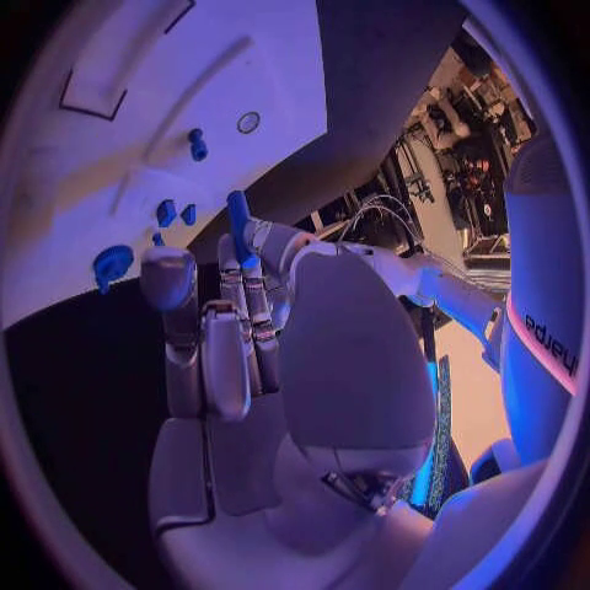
1. Find the real distance, not the image one, between pixel <349, 125> and pixel <161, 232>. [millimetres]
305
2. Q: distance between pixel <381, 151> and pixel <387, 237>? [millimetres]
953
3. Depth estimate for pixel <248, 162>, please. [millimetres]
176
4. Does the gap between the lens and pixel <349, 125> exceed 130 mm? (Y/N)
Y.
5. Estimate the real-world distance between pixel <248, 162> and pixel <376, 148>. [millimetres]
308
